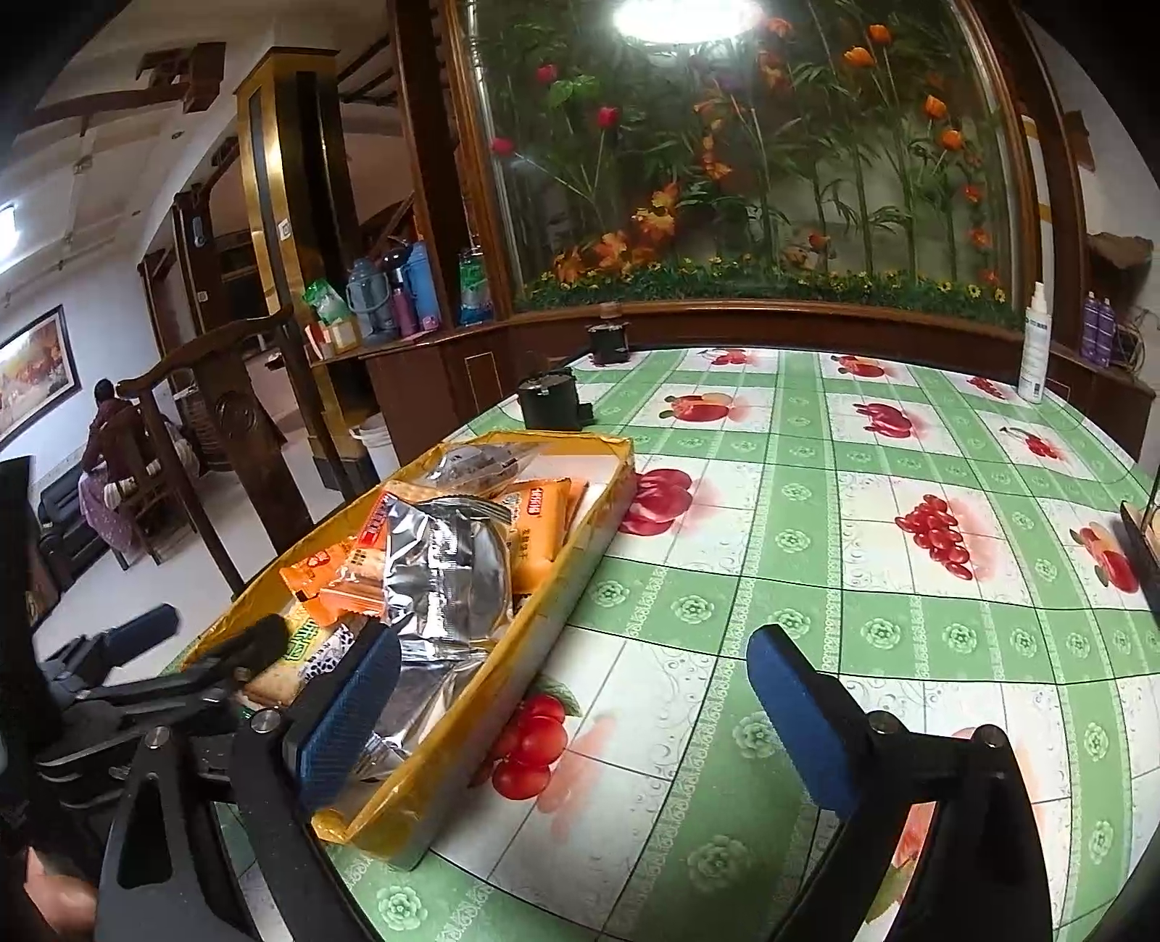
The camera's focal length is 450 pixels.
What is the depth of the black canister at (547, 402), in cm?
44.2
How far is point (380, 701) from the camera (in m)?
0.090
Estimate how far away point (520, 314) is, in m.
1.455
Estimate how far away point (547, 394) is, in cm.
41.2
